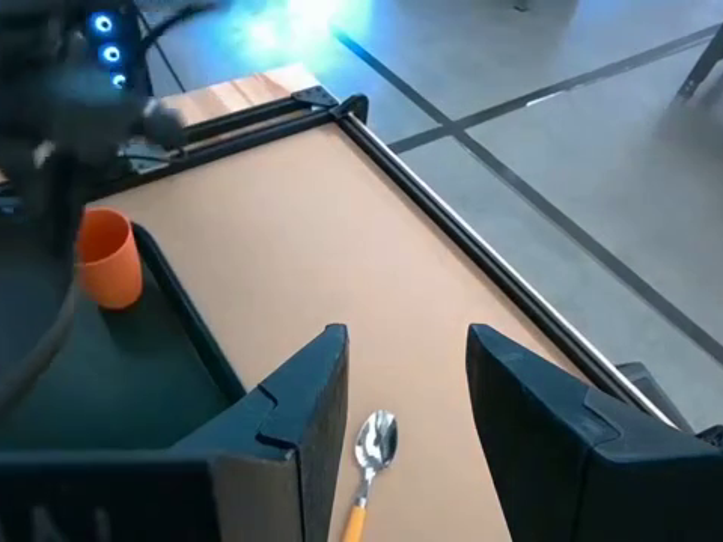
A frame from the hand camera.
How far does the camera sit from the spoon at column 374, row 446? 1.7 feet
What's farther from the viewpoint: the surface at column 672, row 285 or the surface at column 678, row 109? The surface at column 678, row 109
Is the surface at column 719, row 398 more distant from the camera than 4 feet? Yep
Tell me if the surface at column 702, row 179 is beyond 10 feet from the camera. Nope
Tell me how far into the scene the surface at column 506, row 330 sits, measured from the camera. 2.0 feet
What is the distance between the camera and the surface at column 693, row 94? 9.1 feet
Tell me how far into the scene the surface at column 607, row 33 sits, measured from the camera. 10.3 feet
